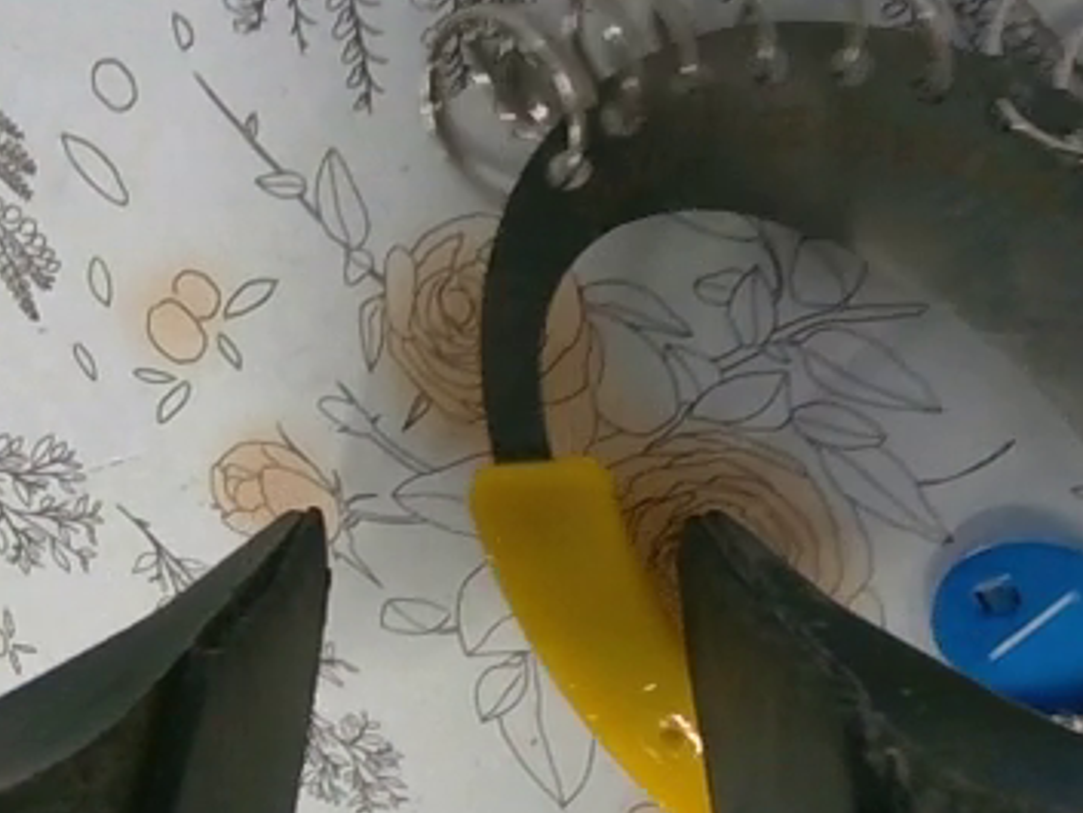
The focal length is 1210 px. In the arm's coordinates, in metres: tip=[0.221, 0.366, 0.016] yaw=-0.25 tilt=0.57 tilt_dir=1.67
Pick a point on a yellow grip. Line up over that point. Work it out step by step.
Yellow grip: pixel (572, 578)
Where the gripper would land: (505, 534)
Error right in the picture ~ 0.009 m
Error up in the picture ~ -0.004 m
Picture right, in the arm's axes = (cos(yaw), sin(yaw)) = (cos(-0.25), sin(-0.25)) = (0.969, -0.247)
Picture up, in the arm's axes = (-sin(yaw), cos(yaw)) = (0.247, 0.969)
Move = error right * picture right + error up * picture up = 0.009 * (0.969, -0.247) + (-0.004) * (0.247, 0.969) = (0.008, -0.006) m
Goal = tip + move = (0.221, 0.366) + (0.008, -0.006) = (0.229, 0.360) m
Length of the move = sqrt(0.008**2 + (-0.006)**2) = 0.010 m
Already lined up (within 0.02 m)? 0.010 < 0.02, so yes
